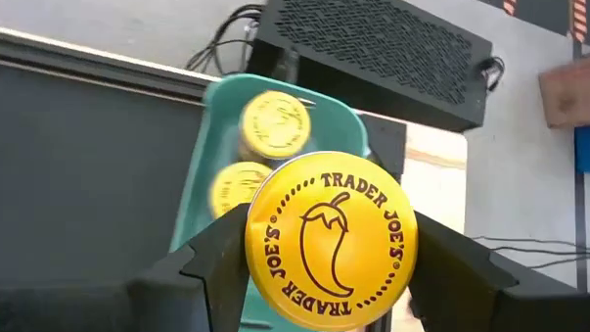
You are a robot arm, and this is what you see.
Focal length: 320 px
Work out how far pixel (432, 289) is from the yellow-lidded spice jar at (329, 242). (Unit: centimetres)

2.9 centimetres.

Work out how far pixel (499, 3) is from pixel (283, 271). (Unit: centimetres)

209.4 centimetres.

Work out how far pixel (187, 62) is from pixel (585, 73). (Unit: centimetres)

180.9 centimetres.

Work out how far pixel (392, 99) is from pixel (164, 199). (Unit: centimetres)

59.2 centimetres.

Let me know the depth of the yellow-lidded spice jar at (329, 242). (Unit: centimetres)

8.3 centimetres.

